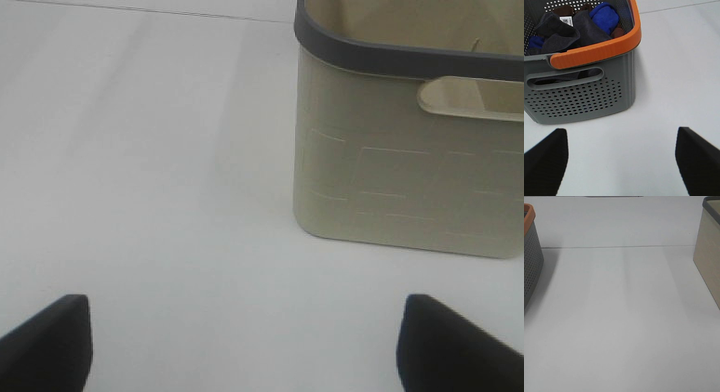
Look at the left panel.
Looking at this frame, should the TCP go left to align with the beige basket at (412, 176)?

No

